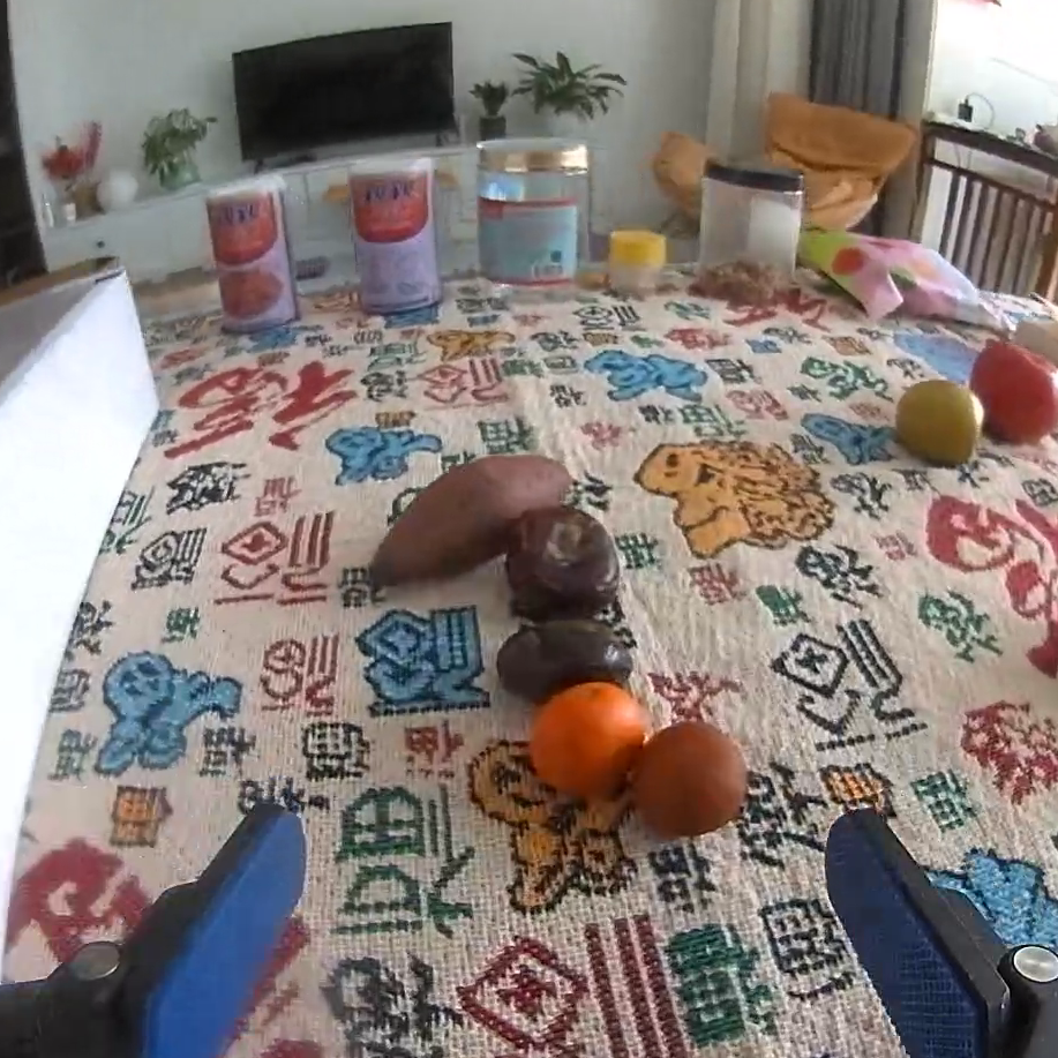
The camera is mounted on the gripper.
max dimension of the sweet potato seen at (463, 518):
8 centimetres
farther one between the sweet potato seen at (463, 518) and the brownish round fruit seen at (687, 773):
the sweet potato
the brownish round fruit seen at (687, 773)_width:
3 centimetres
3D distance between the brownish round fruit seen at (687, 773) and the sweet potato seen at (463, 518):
13 centimetres
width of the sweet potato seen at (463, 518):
4 centimetres
